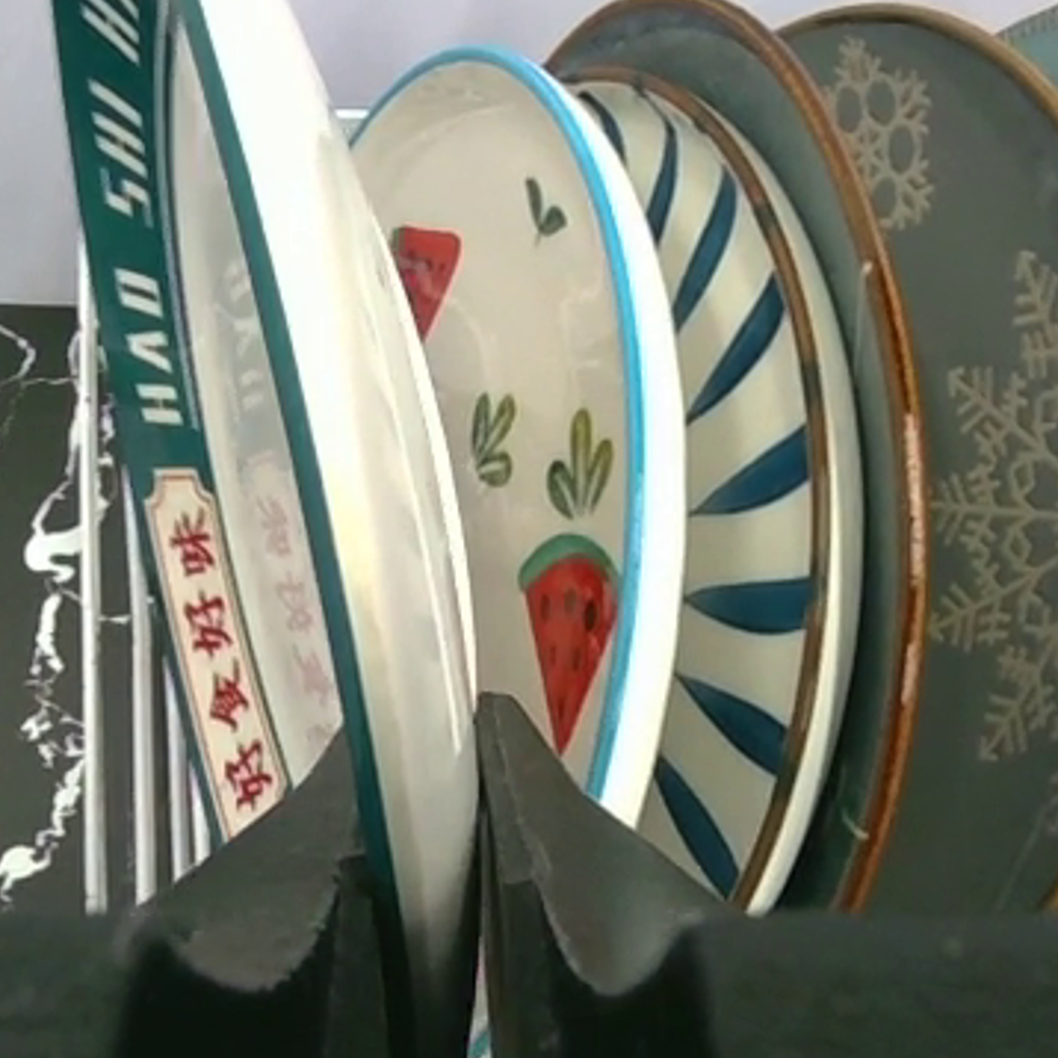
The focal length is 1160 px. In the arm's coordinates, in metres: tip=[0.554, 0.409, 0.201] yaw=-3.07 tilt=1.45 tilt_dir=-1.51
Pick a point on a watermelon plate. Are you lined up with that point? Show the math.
Watermelon plate: pixel (533, 415)
Where the gripper would land if it went straight down: (380, 1026)
Offset right in the picture: about 0.017 m
Offset up in the picture: about 0.065 m
Picture right, in the arm's axes = (cos(yaw), sin(yaw)) = (cos(-3.07), sin(-3.07)) = (-0.997, -0.072)
Picture up, in the arm's axes = (-sin(yaw), cos(yaw)) = (0.072, -0.997)
Move = offset right * picture right + offset up * picture up = 0.017 * (-0.997, -0.072) + 0.065 * (0.072, -0.997) = (-0.012, -0.066) m
Target = tip + move = (0.554, 0.409) + (-0.012, -0.066) = (0.542, 0.343) m
Distance to move = sqrt((-0.012)^2 + (-0.066)^2) = 0.067 m
Lined up (within 0.02 m)? 0.067 >= 0.02, so no
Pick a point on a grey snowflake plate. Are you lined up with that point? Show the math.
Grey snowflake plate: pixel (1006, 415)
Where the gripper would land if it went straight down: (380, 1026)
Offset right in the picture: about 0.096 m
Offset up in the picture: about 0.061 m
Picture right, in the arm's axes = (cos(yaw), sin(yaw)) = (cos(-3.07), sin(-3.07)) = (-0.997, -0.072)
Picture up, in the arm's axes = (-sin(yaw), cos(yaw)) = (0.072, -0.997)
Move = offset right * picture right + offset up * picture up = 0.096 * (-0.997, -0.072) + 0.061 * (0.072, -0.997) = (-0.091, -0.068) m
Target = tip + move = (0.554, 0.409) + (-0.091, -0.068) = (0.463, 0.341) m
Distance to move = sqrt((-0.091)^2 + (-0.068)^2) = 0.114 m
Lined up (within 0.02 m)? 0.114 >= 0.02, so no
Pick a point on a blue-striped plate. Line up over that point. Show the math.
Blue-striped plate: pixel (752, 441)
Where the gripper would land if it went straight down: (380, 1026)
Offset right in the picture: about 0.046 m
Offset up in the picture: about 0.047 m
Picture right, in the arm's axes = (cos(yaw), sin(yaw)) = (cos(-3.07), sin(-3.07)) = (-0.997, -0.072)
Picture up, in the arm's axes = (-sin(yaw), cos(yaw)) = (0.072, -0.997)
Move = offset right * picture right + offset up * picture up = 0.046 * (-0.997, -0.072) + 0.047 * (0.072, -0.997) = (-0.042, -0.050) m
Target = tip + move = (0.554, 0.409) + (-0.042, -0.050) = (0.512, 0.359) m
Distance to move = sqrt((-0.042)^2 + (-0.050)^2) = 0.065 m
Lined up before the move (within 0.02 m)? 0.065 >= 0.02, so no
